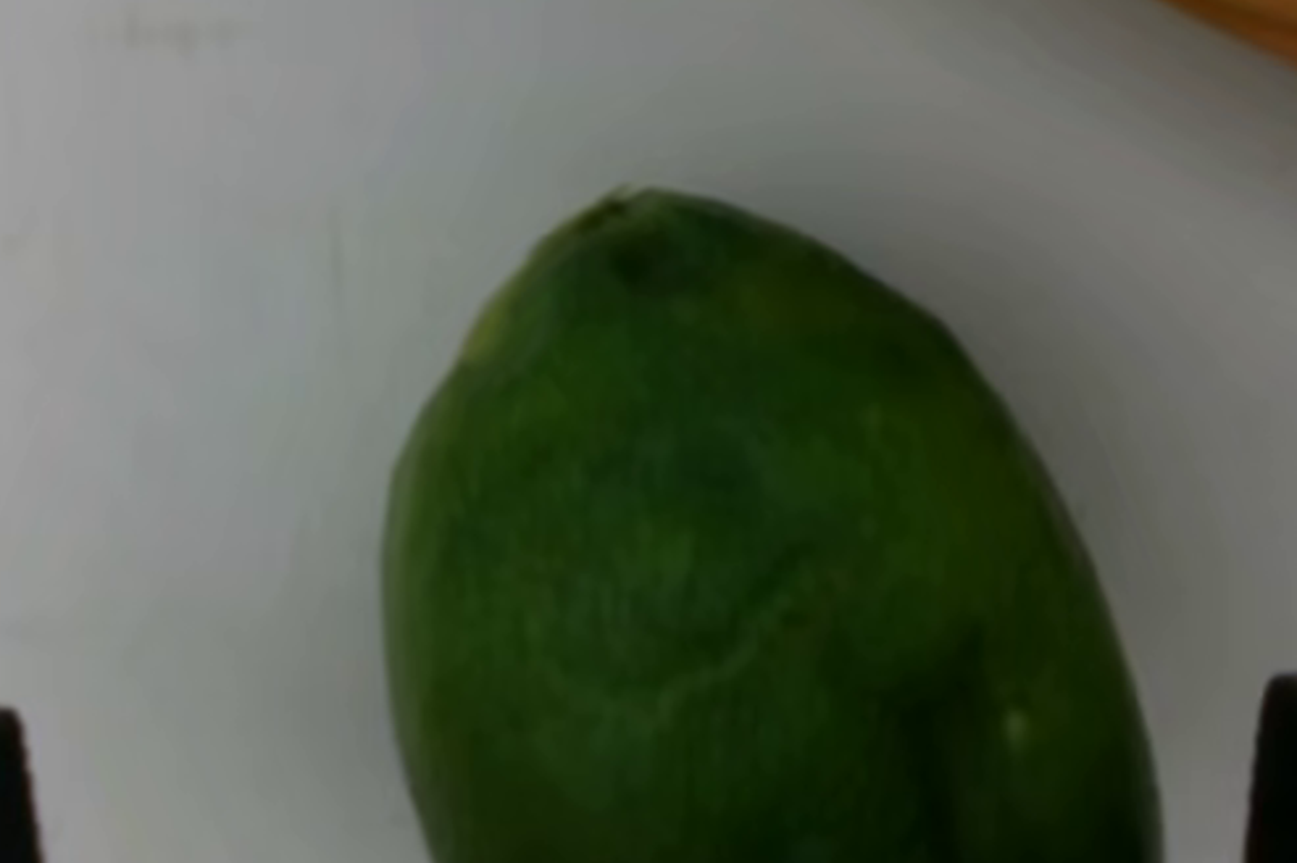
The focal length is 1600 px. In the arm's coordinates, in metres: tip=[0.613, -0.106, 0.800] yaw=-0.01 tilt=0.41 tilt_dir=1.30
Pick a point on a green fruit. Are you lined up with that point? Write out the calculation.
Green fruit: pixel (761, 688)
Going straight down, the gripper lands at: (608, 733)
Offset right in the picture ≈ 0.012 m
Offset up in the picture ≈ 0.004 m
Picture right, in the arm's axes = (cos(yaw), sin(yaw)) = (cos(-0.01), sin(-0.01)) = (1.000, -0.010)
Picture up, in the arm's axes = (-sin(yaw), cos(yaw)) = (0.010, 1.000)
Move = offset right * picture right + offset up * picture up = 0.012 * (1.000, -0.010) + 0.004 * (0.010, 1.000) = (0.012, 0.004) m
Goal = tip + move = (0.613, -0.106) + (0.012, 0.004) = (0.625, -0.102) m
Length of the move = sqrt(0.012^2 + 0.004^2) = 0.013 m
Lined up (within 0.02 m)? 0.013 < 0.02, so yes
